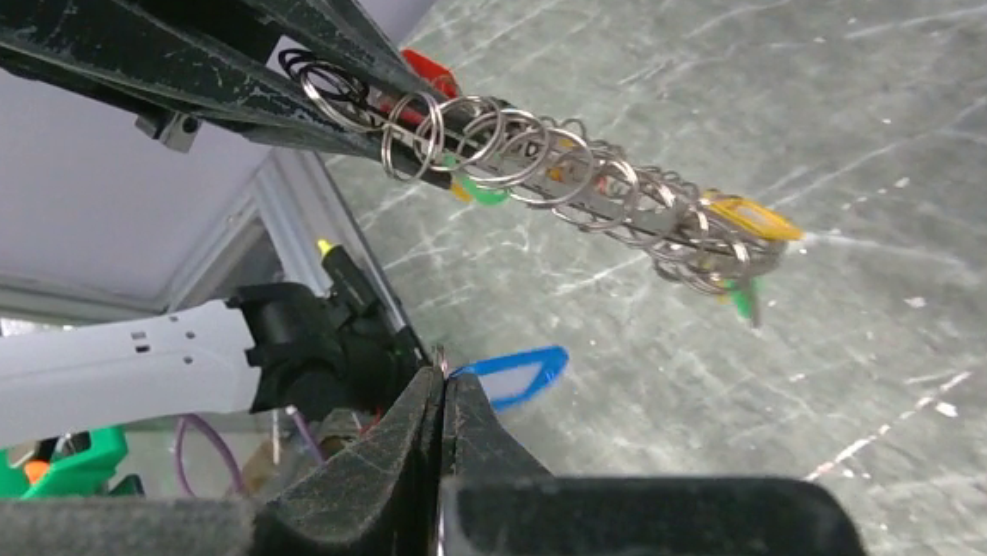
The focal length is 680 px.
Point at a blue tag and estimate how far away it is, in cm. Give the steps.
Pixel: (506, 376)
Edges: (511, 353), (522, 402)
Span in the image = sqrt((522 - 511)^2 + (402 - 353)^2) = 50 px
True span: about 3.7 cm
Depth = focal length * true span / span in the image = 680 * 3.7 / 50 = 50.3 cm
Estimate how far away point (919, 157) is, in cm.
38.3
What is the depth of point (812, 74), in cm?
42.4
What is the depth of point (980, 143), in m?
0.37
